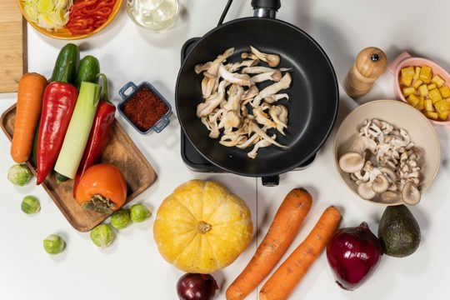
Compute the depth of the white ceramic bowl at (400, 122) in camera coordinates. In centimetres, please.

124.8

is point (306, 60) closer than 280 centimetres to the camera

yes

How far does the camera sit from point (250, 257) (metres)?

1.297

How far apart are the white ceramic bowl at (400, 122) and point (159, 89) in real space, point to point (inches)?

17.0

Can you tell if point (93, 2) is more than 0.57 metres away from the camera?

yes

